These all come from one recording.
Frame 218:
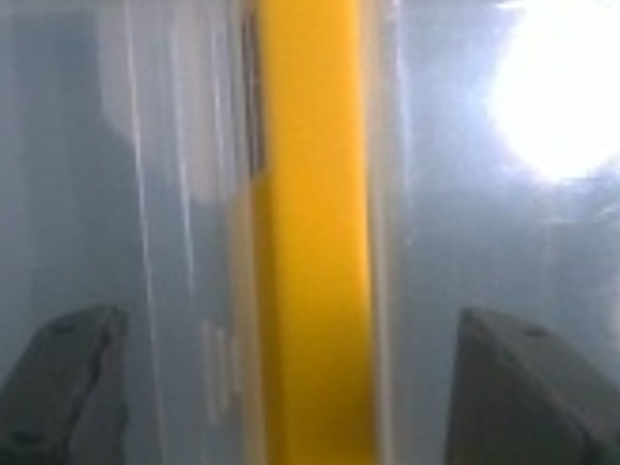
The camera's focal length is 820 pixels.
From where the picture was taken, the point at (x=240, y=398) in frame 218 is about 10.1 centimeters away.
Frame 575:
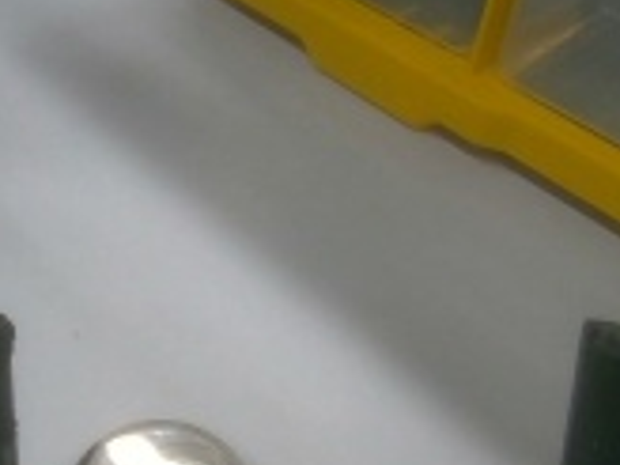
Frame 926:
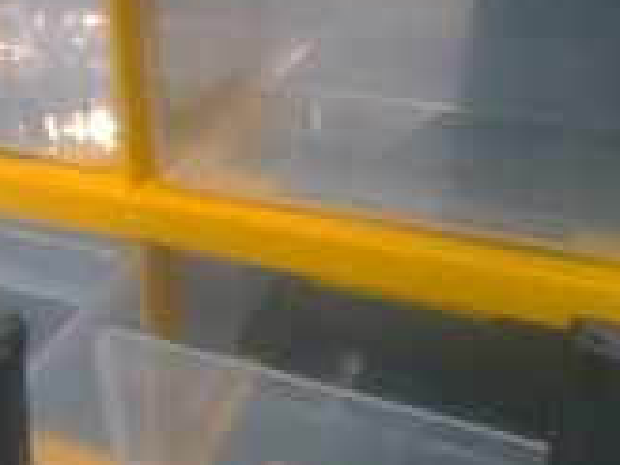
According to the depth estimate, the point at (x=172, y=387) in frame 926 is 17.2 centimeters from the camera.
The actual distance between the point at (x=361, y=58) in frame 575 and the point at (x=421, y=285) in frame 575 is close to 9.2 centimeters.
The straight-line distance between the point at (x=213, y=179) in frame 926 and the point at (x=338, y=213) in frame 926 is 2.8 centimeters.
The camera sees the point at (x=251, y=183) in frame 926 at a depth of 17.2 centimeters.
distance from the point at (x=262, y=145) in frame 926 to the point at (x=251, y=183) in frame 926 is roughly 0.9 centimeters
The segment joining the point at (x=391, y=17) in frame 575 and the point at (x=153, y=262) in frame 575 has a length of 12.4 centimeters.
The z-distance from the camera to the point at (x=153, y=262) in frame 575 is 23.7 centimeters.
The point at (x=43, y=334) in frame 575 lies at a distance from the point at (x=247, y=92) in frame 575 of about 12.5 centimeters.
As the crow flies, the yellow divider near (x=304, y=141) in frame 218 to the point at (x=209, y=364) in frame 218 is 2.9 centimeters.
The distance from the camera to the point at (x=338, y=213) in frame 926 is 16.9 centimeters.
